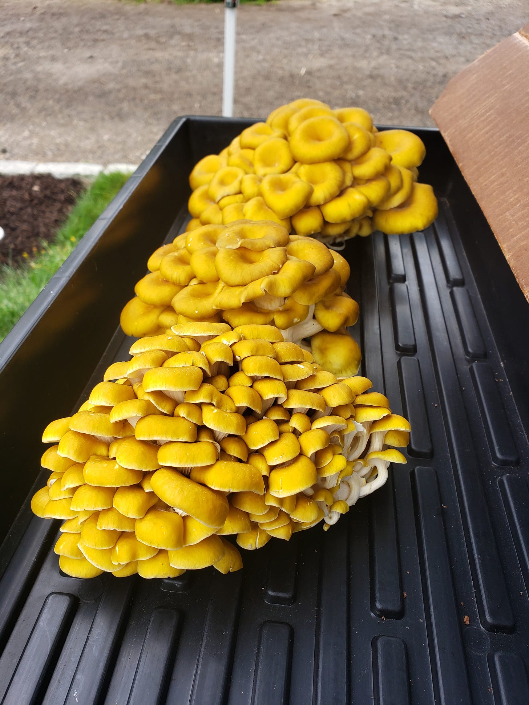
Pixel (224, 261) appears at a camera distance of 15.2 inches.
The mushroom cap @ (190, 497) appears at a camera distance of 11.4 inches.
Pixel (265, 284) appears at a camera distance of 14.4 inches.
Pixel (263, 583) appears at a camera distance of 14.2 inches.
